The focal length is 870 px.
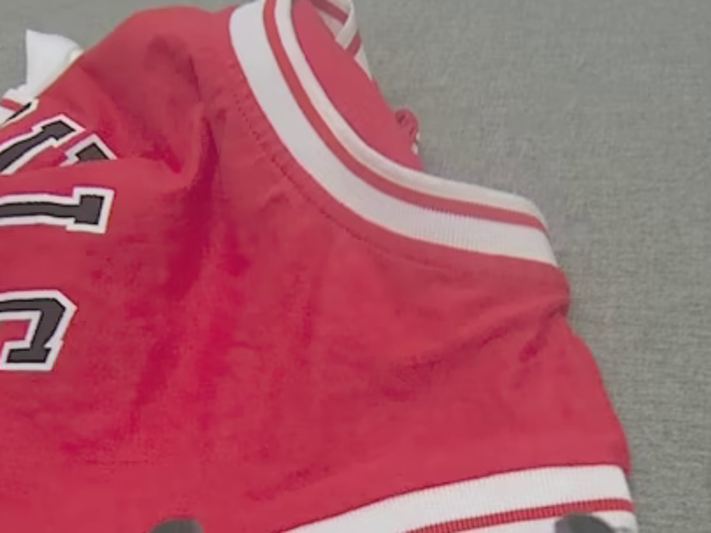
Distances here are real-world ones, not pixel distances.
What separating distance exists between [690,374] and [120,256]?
0.485 feet

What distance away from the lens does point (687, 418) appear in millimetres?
197

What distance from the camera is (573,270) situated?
238 millimetres

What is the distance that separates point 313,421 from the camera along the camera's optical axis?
0.209 m

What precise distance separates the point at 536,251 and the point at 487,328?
0.086 ft

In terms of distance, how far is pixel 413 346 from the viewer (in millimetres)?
207

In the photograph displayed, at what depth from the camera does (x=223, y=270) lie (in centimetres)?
24.2

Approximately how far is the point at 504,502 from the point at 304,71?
13.3cm

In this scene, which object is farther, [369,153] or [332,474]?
[369,153]

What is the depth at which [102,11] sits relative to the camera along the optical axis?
433 millimetres

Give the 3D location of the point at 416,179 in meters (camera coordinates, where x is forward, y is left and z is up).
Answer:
(0.234, -0.016, 0.021)

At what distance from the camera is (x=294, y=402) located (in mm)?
214

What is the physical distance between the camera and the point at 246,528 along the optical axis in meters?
0.195

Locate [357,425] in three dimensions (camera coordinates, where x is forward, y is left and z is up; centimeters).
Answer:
(20.5, 0.0, -3.8)

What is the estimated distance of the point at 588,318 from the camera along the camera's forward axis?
225mm

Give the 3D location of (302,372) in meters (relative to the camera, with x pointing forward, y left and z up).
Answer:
(0.216, 0.013, -0.027)

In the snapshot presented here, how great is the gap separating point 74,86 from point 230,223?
0.233 feet

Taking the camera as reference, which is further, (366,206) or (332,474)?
(366,206)

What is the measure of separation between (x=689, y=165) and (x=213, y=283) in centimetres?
14.0

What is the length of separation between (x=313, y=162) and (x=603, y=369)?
91 mm
